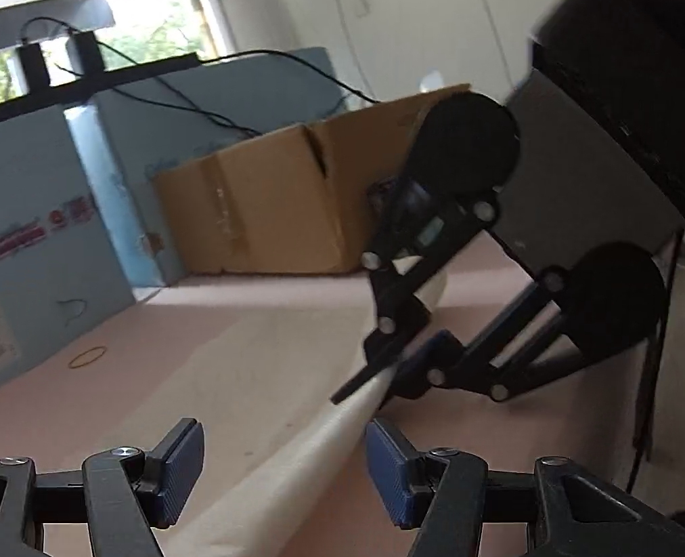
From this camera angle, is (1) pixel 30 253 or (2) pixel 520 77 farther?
(2) pixel 520 77

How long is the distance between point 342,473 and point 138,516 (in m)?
0.148

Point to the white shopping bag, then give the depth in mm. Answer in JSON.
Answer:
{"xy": [260, 422], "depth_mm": 274}

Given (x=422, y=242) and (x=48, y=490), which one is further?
(x=422, y=242)

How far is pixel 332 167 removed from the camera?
1.389ft

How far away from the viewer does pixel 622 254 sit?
0.177 meters

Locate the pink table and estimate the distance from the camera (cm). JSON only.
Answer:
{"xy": [124, 341], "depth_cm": 49.1}

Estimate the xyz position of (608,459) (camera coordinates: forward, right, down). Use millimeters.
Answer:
(179, 112, 72)

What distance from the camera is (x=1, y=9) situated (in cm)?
283.9

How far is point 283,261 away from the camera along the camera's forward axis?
0.518 m

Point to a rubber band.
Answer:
[87,359]

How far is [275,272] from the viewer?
560 mm

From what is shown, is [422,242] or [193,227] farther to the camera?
[193,227]

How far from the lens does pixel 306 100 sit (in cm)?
85.1

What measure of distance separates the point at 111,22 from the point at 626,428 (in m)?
4.604

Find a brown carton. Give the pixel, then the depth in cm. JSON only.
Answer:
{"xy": [287, 205], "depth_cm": 47.6}

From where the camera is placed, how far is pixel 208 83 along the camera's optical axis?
0.707 meters

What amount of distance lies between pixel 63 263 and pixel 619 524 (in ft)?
2.012

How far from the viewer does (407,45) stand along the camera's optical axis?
7.242ft

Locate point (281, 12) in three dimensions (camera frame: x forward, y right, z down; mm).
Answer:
(2169, -259, -1274)

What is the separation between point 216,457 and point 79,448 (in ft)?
0.399
